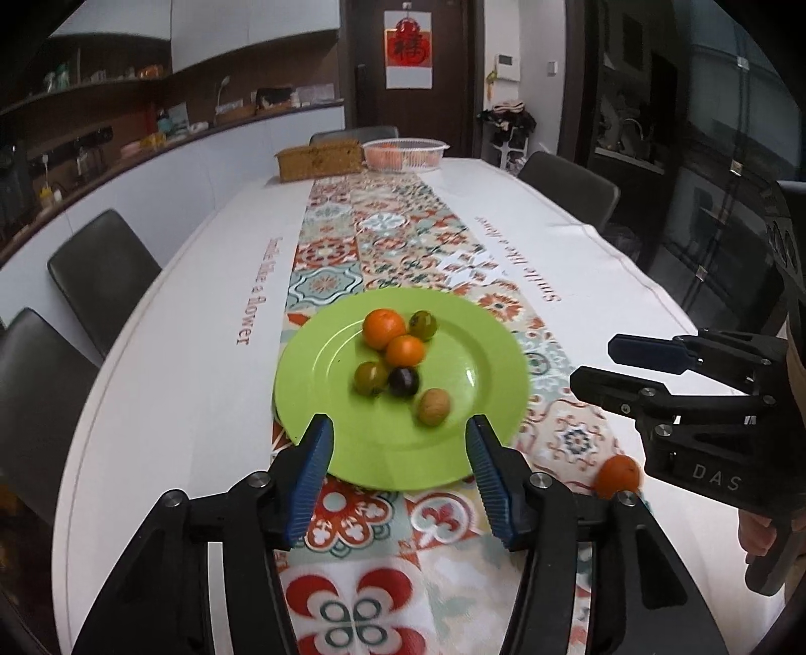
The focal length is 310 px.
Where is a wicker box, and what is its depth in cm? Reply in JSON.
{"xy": [331, 157], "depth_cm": 78.1}
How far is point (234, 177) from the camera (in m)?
1.494
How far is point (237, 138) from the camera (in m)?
1.340
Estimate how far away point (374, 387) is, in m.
0.248
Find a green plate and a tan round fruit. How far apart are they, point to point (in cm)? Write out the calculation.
Green plate: at (384, 449), depth: about 21.7 cm
Tan round fruit: at (434, 403), depth: about 22.5 cm
Offset across the image: about 4.9 cm
Depth offset = 22.5 - 21.7 = 0.8 cm
Distance = sqrt(offset across the image^2 + depth offset^2) = sqrt(4.9^2 + 0.8^2) = 5.0 cm
